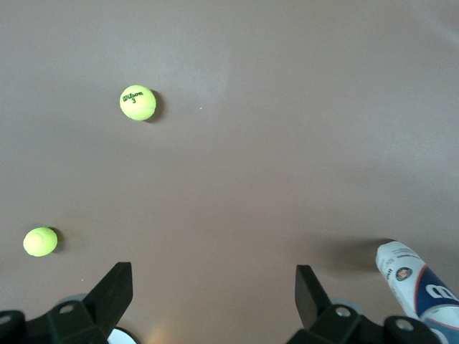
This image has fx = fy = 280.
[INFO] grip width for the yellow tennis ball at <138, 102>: 67 mm
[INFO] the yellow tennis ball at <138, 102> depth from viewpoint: 529 mm
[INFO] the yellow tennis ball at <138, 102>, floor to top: 62 mm
